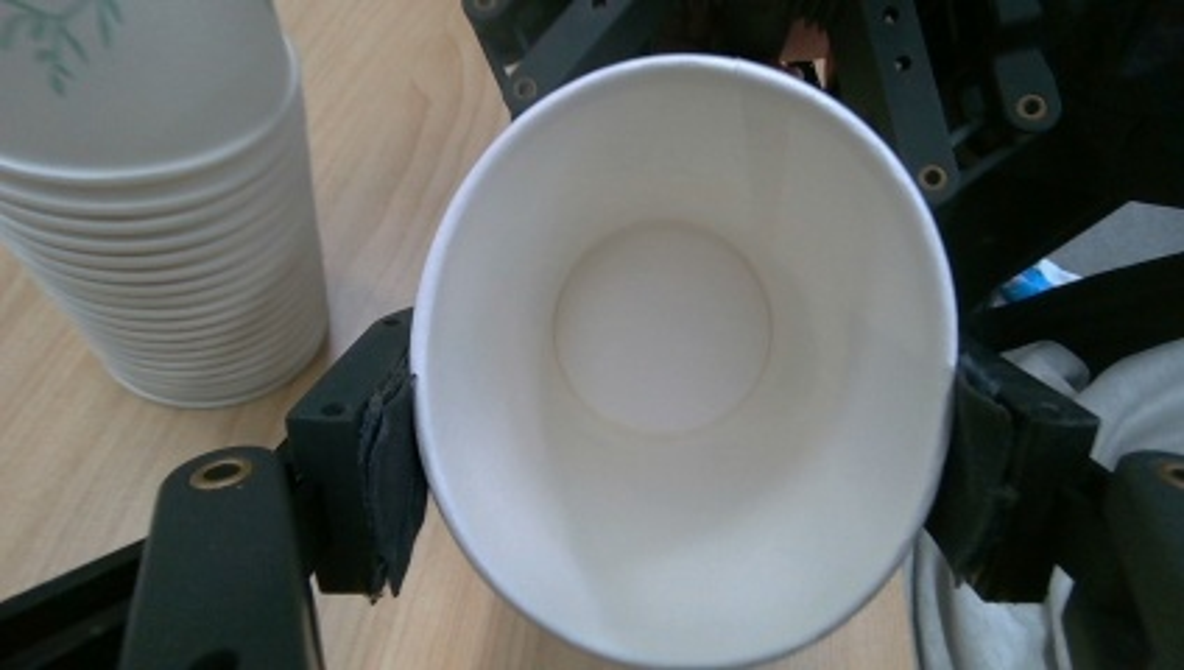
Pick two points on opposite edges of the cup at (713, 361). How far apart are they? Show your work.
Physical span ~ 7.2 cm
Edge pixels: (411, 361), (953, 361)
Span in pixels = 953 - 411 = 542 px
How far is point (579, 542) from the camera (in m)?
0.09
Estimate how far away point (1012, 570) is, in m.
0.07
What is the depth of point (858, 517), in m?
0.09
